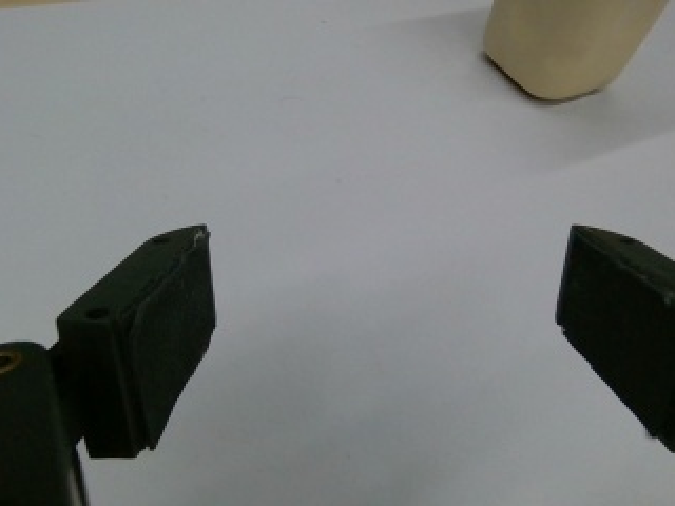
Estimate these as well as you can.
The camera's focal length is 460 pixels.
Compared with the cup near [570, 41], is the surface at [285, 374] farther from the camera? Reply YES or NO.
NO.
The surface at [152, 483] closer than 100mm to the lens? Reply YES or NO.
NO.
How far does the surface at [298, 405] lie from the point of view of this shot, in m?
0.178m.
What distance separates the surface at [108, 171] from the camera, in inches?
9.4in.
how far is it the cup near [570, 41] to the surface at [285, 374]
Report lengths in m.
0.258m.
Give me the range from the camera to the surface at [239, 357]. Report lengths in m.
0.187m.
